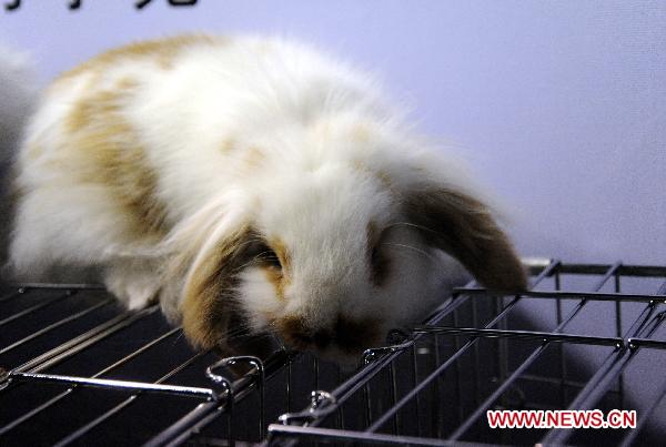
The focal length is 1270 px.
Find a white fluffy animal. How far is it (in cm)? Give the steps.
Position in the image: (250, 195)
Edges: (23, 142), (521, 266)
Apparent size = √((521 - 23)² + (266 - 142)²) = 513 px
Real size ≈ 27.0 cm
Distance = focal length × real size / apparent size = 1270 × 27.0 / 513 = 66.8 cm
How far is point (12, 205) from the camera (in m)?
0.778
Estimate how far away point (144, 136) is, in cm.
73.1
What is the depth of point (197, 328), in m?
0.626
